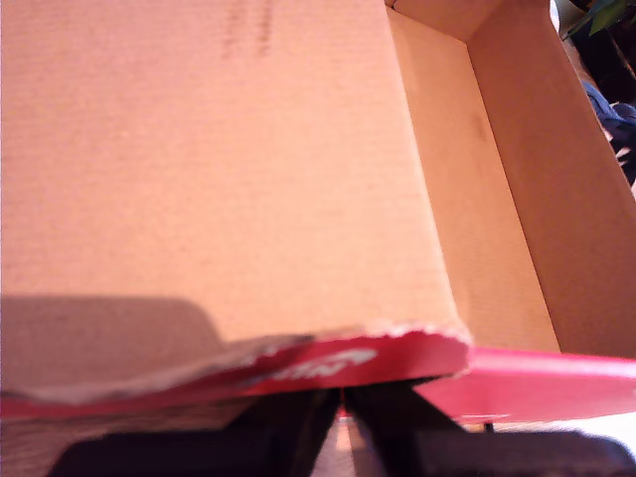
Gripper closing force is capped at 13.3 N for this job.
Operator: the depth at the raised lid seen at (200, 179)? Roughly is fine.
Robot: It's about 9 centimeters away.
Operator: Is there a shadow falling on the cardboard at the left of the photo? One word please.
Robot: Yes
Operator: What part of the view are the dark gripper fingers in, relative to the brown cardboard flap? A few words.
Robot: below the flap
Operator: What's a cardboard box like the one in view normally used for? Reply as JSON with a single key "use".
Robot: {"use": "storing or shipping items"}
Operator: Give the depth of point (229, 178) relative to the camera. Roughly is fine.
Robot: About 9 centimeters from the camera.
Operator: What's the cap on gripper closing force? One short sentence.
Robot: The gripper closing force is capped at 13.3 N.
